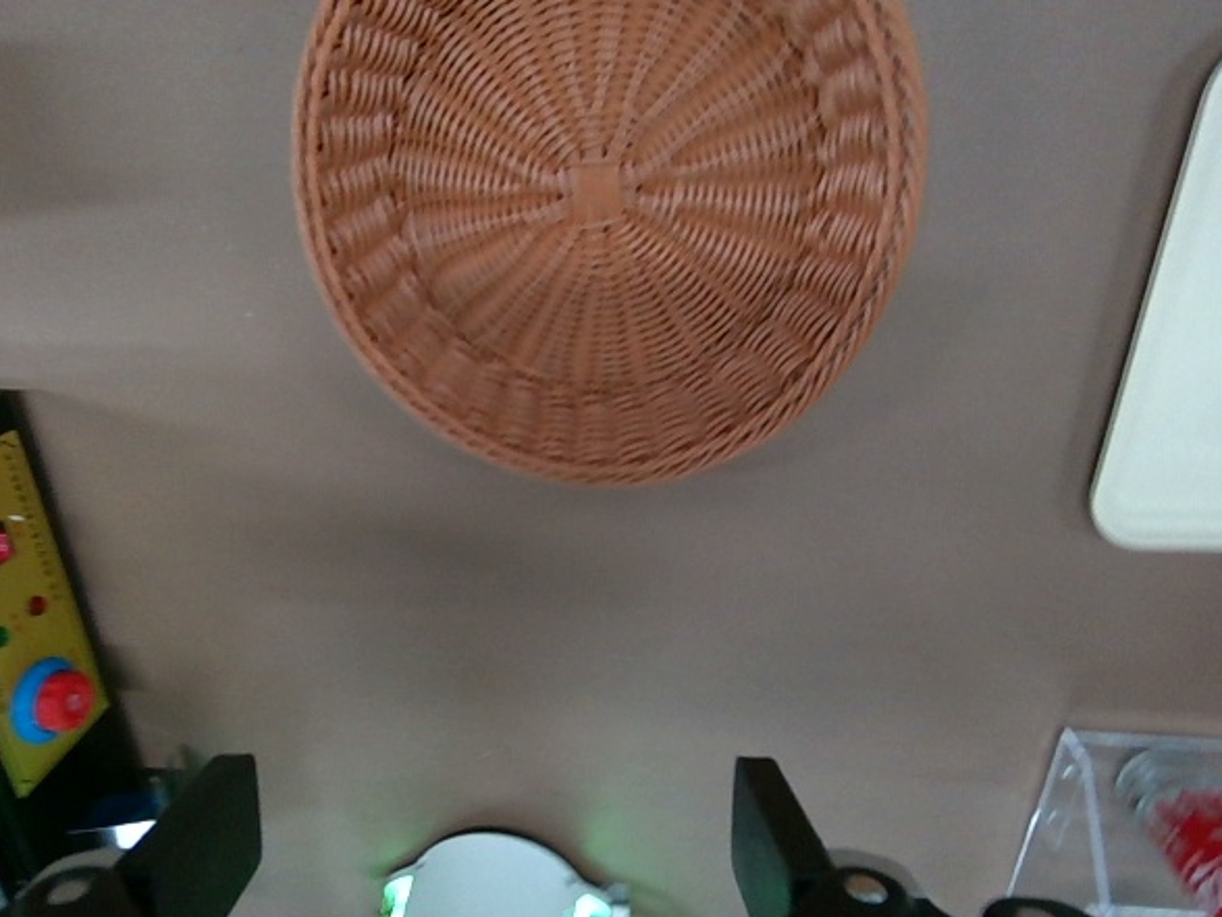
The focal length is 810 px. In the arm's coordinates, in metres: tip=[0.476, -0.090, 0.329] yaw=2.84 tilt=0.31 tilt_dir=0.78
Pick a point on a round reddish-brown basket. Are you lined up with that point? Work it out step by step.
Round reddish-brown basket: pixel (609, 229)
Spot straight below the gripper: (621, 361)
Error right in the picture ~ -0.007 m
Error up in the picture ~ 0.071 m
Picture right, in the arm's axes = (cos(yaw), sin(yaw)) = (cos(2.84), sin(2.84)) = (-0.955, 0.297)
Picture up, in the arm's axes = (-sin(yaw), cos(yaw)) = (-0.297, -0.955)
Move = error right * picture right + error up * picture up = -0.007 * (-0.955, 0.297) + 0.071 * (-0.297, -0.955) = (-0.014, -0.070) m
Goal = tip + move = (0.476, -0.090) + (-0.014, -0.070) = (0.462, -0.160) m
Length of the move = sqrt((-0.014)**2 + (-0.070)**2) = 0.071 m
Lined up (within 0.02 m)? 0.071 >= 0.02, so no
